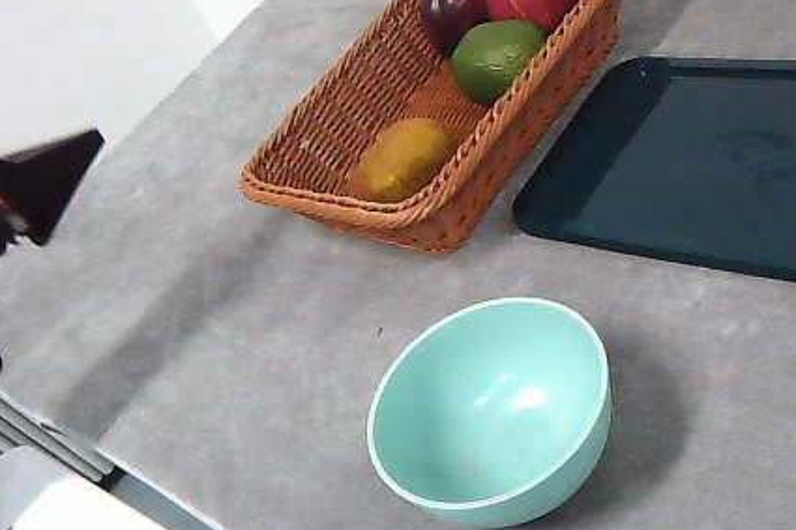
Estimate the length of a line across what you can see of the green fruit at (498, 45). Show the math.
Physical size ≈ 5.9 cm
Opposite edges: (464, 90), (519, 19)
Apparent size = √((519 − 464)² + (90 − 19)²) = 90 px
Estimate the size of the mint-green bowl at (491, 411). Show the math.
Physical size ≈ 11.4 cm
Opposite edges: (369, 412), (611, 412)
Apparent size = 611 − 369 = 242 px
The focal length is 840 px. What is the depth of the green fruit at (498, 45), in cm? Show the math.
Depth = focal length × physical size / apparent size = 840 × 5.9 / 90 = 55.1 cm
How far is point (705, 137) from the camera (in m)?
0.516
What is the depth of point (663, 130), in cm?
53.6
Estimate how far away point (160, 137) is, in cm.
84.2
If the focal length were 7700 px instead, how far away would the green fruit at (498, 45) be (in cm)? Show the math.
Depth = focal length × physical size / apparent size = 7700 × 5.9 / 90 = 504.8 cm
